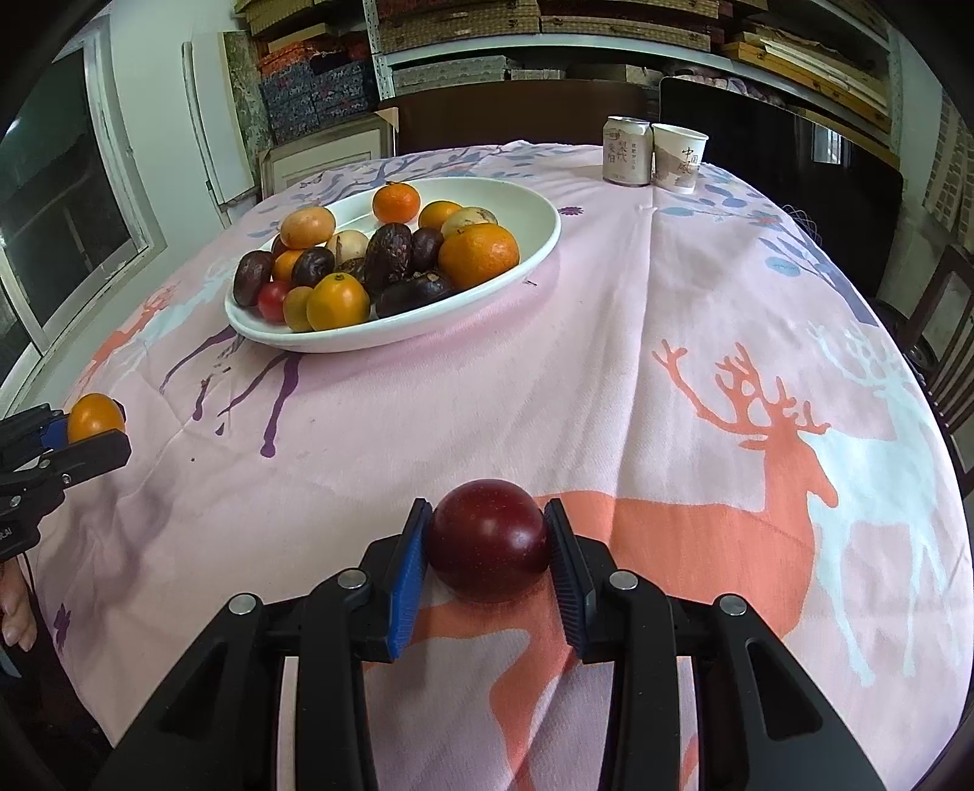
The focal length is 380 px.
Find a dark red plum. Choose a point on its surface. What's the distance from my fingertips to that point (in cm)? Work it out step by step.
Where the fingertips would meet: pixel (492, 518), depth ~ 12.9 cm
Dark red plum: pixel (487, 538), depth ~ 9.8 cm
Forward = object depth - fingertip depth = 9.8 - 12.9 = -3.1 cm
Right of the fingertips ~ -0.2 cm
Down from the fingertips ~ -0.3 cm
Total distance = sqrt(forward**2 + right**2 + down**2) = sqrt((-3.1)**2 + (-0.2)**2 + (-0.3)**2) = 3.1 cm
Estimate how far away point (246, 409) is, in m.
0.189
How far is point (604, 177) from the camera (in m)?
0.398
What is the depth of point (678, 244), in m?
0.260
